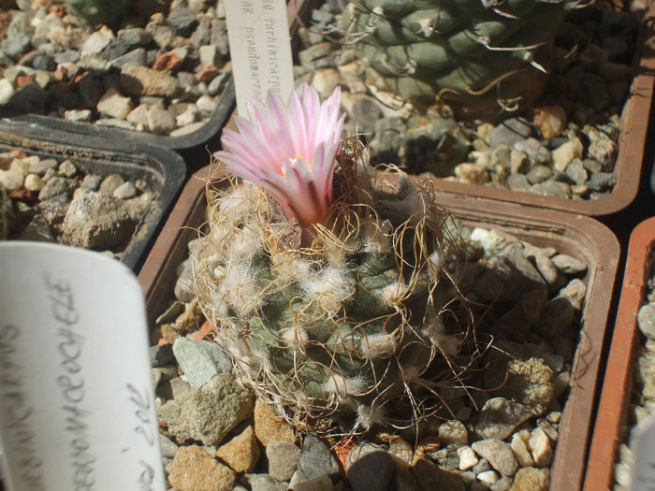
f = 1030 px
open gripper how much for the pink cactus flower at [289, 151] in inches? Just the number. 0.7
How long is the grey stone at [208, 411] in inches? Just the number. 0.6
Give me the depth of the pink cactus flower at [289, 151]. In inches, please. Just the number. 5.7
Checking: how far is the grey stone at [208, 411] from my camera right now in inches? Just the number. 6.8
Measure the straight-line distance from the pink cactus flower at [289, 151] to the grey stone at [208, 411]. In inches, please. Just the number. 2.0
